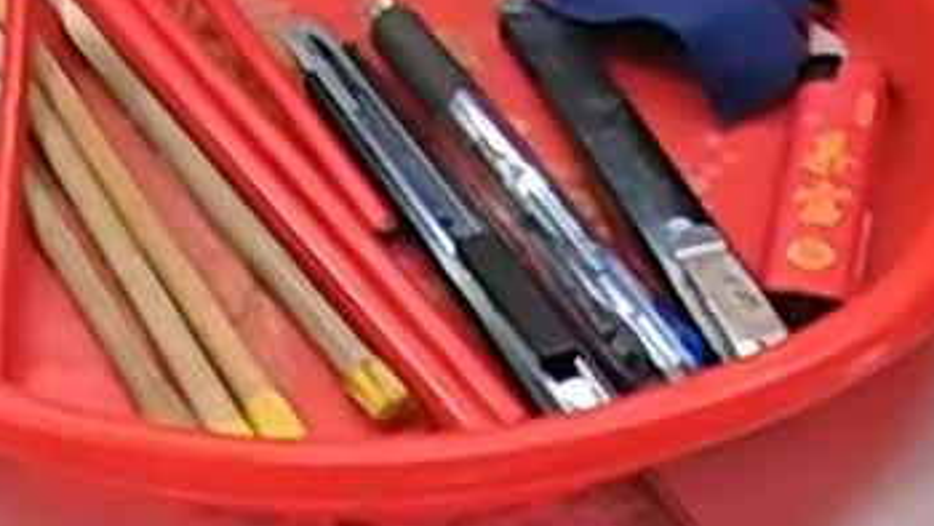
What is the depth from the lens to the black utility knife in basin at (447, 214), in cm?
34.6
